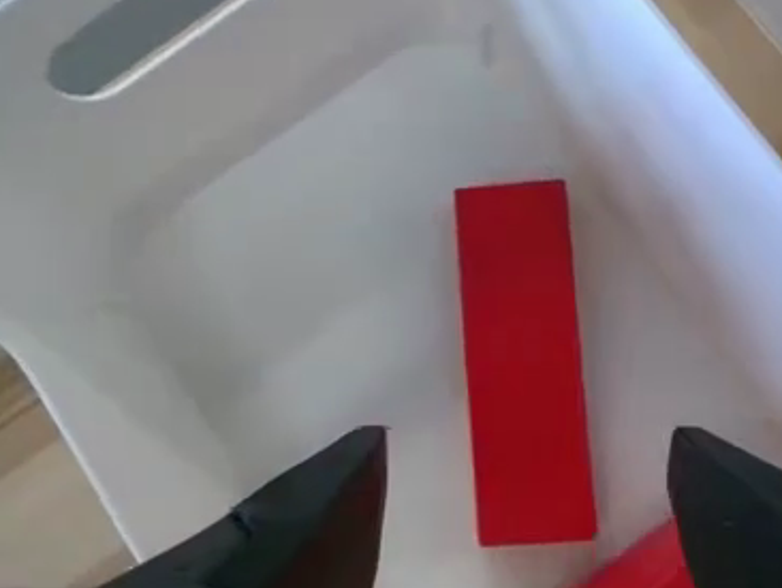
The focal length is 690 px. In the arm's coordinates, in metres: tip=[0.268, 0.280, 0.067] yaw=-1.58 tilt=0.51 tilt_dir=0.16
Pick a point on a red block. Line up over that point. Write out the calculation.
Red block: pixel (522, 343)
Going straight down, the gripper lands at: (543, 457)
Gap right in the image ≈ -0.004 m
Gap up in the image ≈ 0.028 m
Image right, in the arm's axes = (cos(yaw), sin(yaw)) = (cos(-1.58), sin(-1.58)) = (-0.009, -1.000)
Image up, in the arm's axes = (-sin(yaw), cos(yaw)) = (1.000, -0.009)
Move = gap right × image right + gap up × image up = -0.004 × (-0.009, -1.000) + 0.028 × (1.000, -0.009) = (0.028, 0.004) m
Target = tip + move = (0.268, 0.280) + (0.028, 0.004) = (0.296, 0.284) m
Distance to move = √(0.028² + 0.004²) = 0.028 m
Lined up already (within 0.02 m)? 0.028 ≥ 0.02, so no
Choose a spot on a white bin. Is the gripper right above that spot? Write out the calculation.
White bin: pixel (180, 229)
Going straight down, the gripper lands at: (543, 457)
Gap right in the image ≈ -0.102 m
Gap up in the image ≈ 0.064 m
Image right, in the arm's axes = (cos(yaw), sin(yaw)) = (cos(-1.58), sin(-1.58)) = (-0.009, -1.000)
Image up, in the arm's axes = (-sin(yaw), cos(yaw)) = (1.000, -0.009)
Move = gap right × image right + gap up × image up = -0.102 × (-0.009, -1.000) + 0.064 × (1.000, -0.009) = (0.065, 0.101) m
Target = tip + move = (0.268, 0.280) + (0.065, 0.101) = (0.333, 0.381) m
Distance to move = √(0.065² + 0.101²) = 0.120 m
Lined up (within 0.02 m)? 0.120 ≥ 0.02, so no
